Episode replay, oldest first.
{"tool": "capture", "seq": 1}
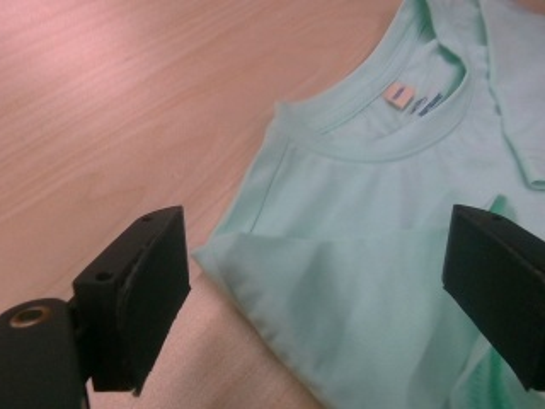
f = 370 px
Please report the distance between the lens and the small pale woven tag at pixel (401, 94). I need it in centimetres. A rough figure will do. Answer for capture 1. Approximately 20 centimetres
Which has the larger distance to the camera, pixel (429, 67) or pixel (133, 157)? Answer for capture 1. Pixel (429, 67)
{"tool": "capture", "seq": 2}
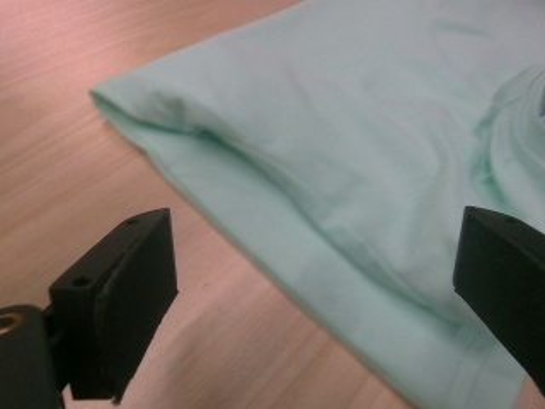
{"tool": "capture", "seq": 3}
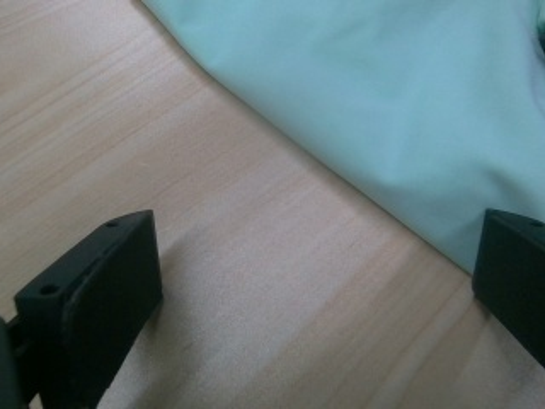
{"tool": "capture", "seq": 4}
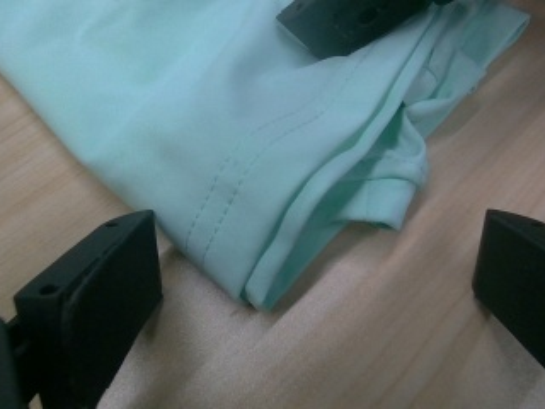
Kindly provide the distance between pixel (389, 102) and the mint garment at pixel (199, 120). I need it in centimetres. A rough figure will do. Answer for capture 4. Approximately 5 centimetres
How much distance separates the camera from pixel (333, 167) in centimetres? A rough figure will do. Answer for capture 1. Approximately 17 centimetres
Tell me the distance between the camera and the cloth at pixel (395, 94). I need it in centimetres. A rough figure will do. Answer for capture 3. Approximately 11 centimetres
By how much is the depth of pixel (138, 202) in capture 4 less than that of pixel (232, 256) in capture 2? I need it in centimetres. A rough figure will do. 4 centimetres
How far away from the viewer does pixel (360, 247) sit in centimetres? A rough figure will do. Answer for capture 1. Approximately 15 centimetres
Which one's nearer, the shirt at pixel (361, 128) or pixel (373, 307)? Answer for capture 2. Pixel (373, 307)
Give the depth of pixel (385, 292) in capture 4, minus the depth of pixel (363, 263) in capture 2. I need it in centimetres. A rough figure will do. -4 centimetres
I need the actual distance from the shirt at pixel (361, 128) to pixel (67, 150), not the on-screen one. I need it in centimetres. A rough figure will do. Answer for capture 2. Approximately 14 centimetres
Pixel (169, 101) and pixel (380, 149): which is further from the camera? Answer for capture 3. Pixel (169, 101)
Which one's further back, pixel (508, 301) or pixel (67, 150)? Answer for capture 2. Pixel (67, 150)
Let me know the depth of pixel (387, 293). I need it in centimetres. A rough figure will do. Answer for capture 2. Approximately 14 centimetres
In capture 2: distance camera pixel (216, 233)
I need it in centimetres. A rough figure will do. Approximately 15 centimetres
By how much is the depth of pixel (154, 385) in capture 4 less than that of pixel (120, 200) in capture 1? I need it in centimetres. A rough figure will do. 7 centimetres
